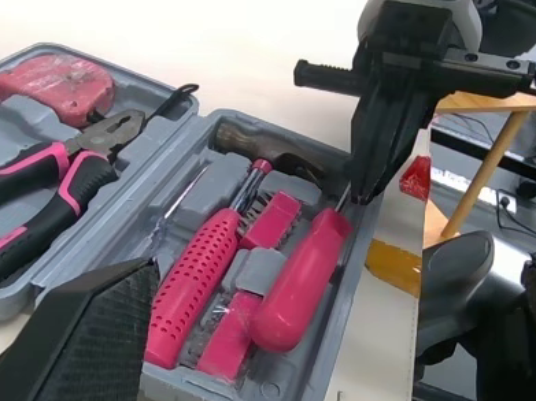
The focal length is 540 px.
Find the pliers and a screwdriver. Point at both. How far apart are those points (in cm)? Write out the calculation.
Pliers: pixel (78, 164), depth ≈ 27.5 cm
Screwdriver: pixel (283, 316), depth ≈ 22.7 cm
Offset in the image plane ≈ 12.6 cm
Depth offset = 27.5 - 22.7 = 4.8 cm
Total distance = √(offset in the image plane² + depth offset²) = √(12.6² + 4.8²) = 13.5 cm
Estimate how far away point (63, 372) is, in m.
0.064
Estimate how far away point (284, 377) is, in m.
0.226
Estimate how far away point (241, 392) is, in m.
0.215
